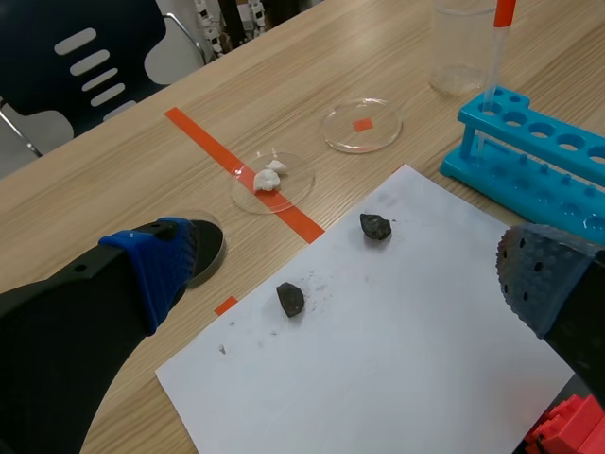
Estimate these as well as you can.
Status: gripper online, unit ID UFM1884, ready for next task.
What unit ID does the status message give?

The unit ID is UFM1884.

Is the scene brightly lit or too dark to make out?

Brightly lit and clear

Estimate the distance between the camera and pixel <46, 118>. No need to be exact. Answer in a sentence.

That's 125 cm.

The white paper sheet @ <397, 359> vs pixel <111, 190>: is the first one nearer the camera?

Yes

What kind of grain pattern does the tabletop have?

Wood

Which is more close to camera, pixel <318, 25> or pixel <175, 147>? Answer in a sentence.

Pixel <175, 147> is closer to the camera.

Is pixel <119, 99> further back in the scene than pixel <475, 306>?

Yes

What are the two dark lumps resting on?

A sheet of white paper

